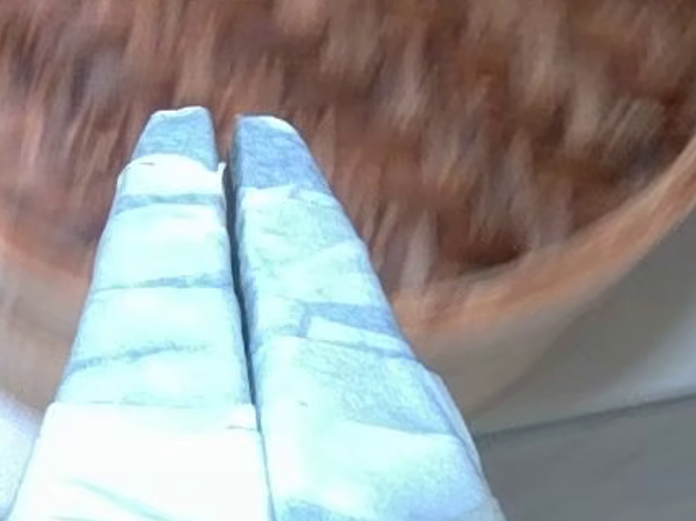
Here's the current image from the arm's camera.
- What depth would a depth sensor at the camera report for pixel 507,277 in inches? Digits only.
= 10.3
- Tell me the distance from the viewpoint to pixel 101,15. (Unit: inches) Digits only.
= 10.8
- Looking at this photo, is pixel 677,26 or pixel 401,186 farther from where the picture was taken?
= pixel 677,26
- I want to know how far pixel 667,129 is from the camera. (Unit: inches) Digits only.
= 11.6
- Looking at this photo, what's the depth of pixel 64,267 in inches? Digits only.
= 9.4
